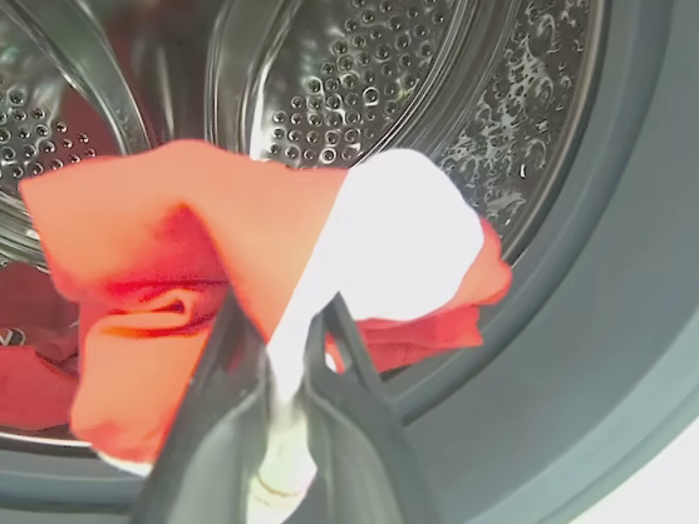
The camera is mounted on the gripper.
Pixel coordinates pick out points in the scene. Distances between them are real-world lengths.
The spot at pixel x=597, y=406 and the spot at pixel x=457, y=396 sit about four centimetres from each other.
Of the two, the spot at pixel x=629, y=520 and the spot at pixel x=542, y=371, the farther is the spot at pixel x=629, y=520.
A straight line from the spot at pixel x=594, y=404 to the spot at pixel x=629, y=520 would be six centimetres long.
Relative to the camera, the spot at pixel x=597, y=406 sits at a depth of fifteen centimetres.
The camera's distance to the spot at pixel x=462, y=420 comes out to eighteen centimetres.
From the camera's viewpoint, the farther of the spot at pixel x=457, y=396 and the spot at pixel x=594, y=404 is the spot at pixel x=457, y=396.
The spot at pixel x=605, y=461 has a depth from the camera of seventeen centimetres.
